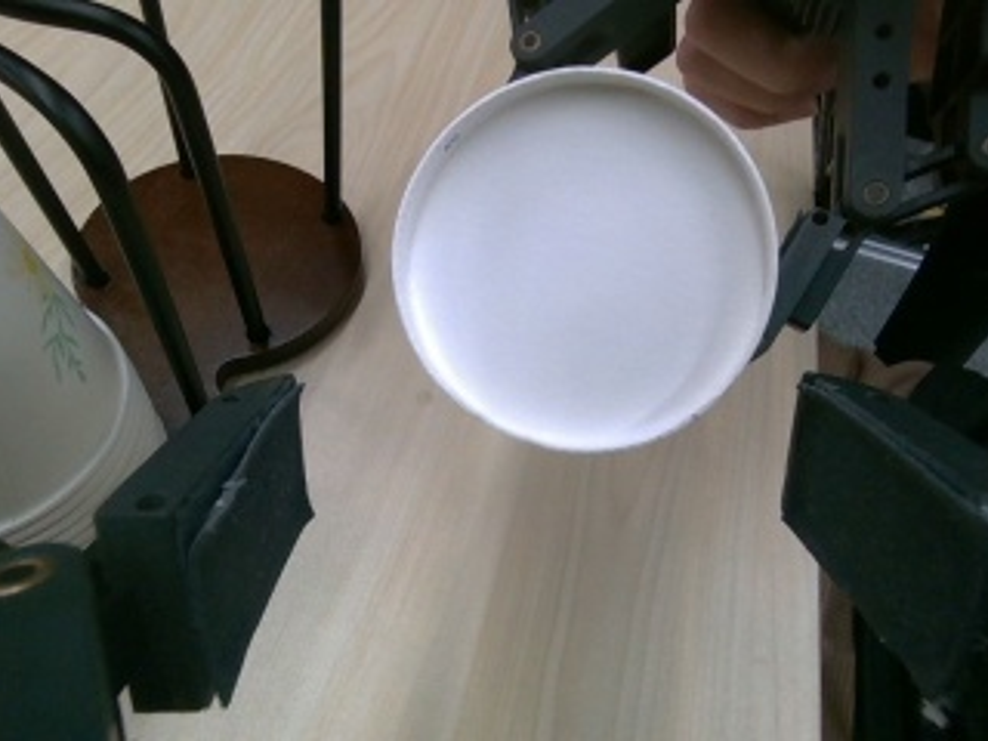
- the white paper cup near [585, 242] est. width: 2.1 inches
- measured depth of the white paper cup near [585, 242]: 3.7 inches
